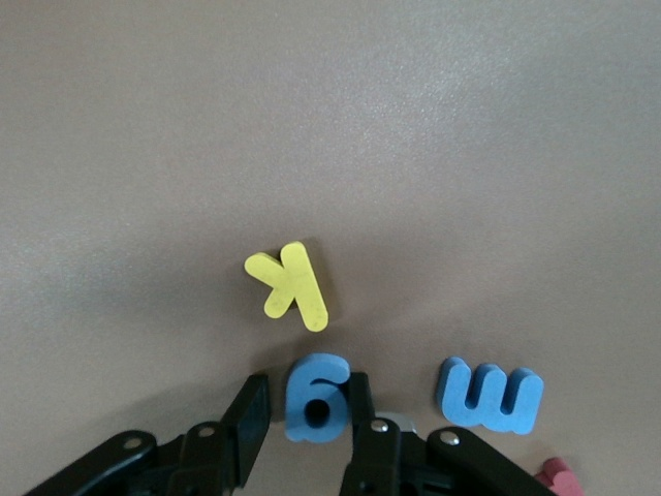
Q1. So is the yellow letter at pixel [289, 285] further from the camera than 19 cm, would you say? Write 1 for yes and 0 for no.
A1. 0

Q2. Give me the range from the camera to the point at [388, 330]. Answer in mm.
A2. About 153 mm.

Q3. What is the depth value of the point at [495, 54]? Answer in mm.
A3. About 139 mm.

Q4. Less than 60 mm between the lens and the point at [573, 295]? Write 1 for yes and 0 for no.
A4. 0

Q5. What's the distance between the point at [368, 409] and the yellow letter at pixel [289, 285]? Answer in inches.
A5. About 1.9 in.

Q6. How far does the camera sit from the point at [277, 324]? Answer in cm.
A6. About 15.2 cm.

